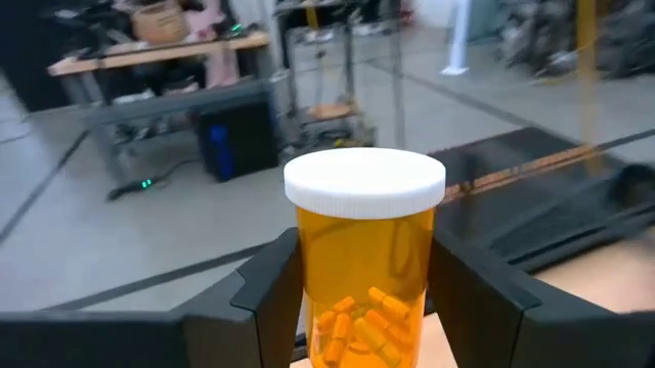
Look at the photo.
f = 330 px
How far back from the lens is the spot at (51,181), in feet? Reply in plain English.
8.0 feet, roughly.
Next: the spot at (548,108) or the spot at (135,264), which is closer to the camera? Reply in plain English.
The spot at (135,264), by the look of it.
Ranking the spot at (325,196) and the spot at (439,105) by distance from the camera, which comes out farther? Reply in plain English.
The spot at (439,105), by depth.
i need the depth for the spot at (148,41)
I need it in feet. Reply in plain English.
Close to 6.2 feet.
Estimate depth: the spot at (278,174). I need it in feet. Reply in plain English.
The camera is 7.3 feet from the spot at (278,174).
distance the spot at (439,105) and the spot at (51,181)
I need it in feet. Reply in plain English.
10.7 feet or so.
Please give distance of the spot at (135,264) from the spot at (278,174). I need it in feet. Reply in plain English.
Looks like 3.2 feet.
